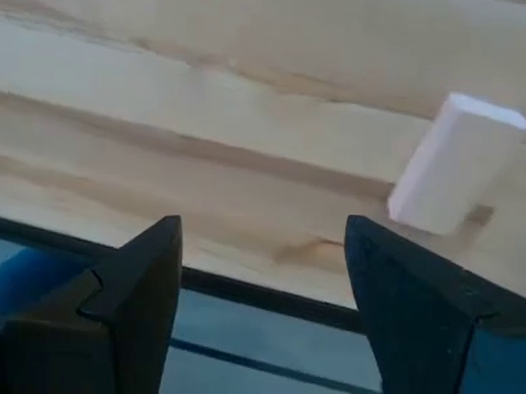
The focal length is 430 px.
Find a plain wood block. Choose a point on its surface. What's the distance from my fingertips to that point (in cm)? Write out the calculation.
Where the fingertips would meet: pixel (269, 229), depth ≈ 10.9 cm
Plain wood block: pixel (477, 131), depth ≈ 16.5 cm
Forward = object depth - fingertip depth = 16.5 - 10.9 = 5.6 cm
Right of the fingertips ≈ 8.7 cm
Down from the fingertips ≈ -2.9 cm
Distance = √(forward² + right² + down²) = √(5.6² + 8.7² + (-2.9)²) = 10.7 cm
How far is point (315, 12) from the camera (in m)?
0.167
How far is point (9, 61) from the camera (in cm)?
20.6
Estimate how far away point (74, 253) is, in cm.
27.9
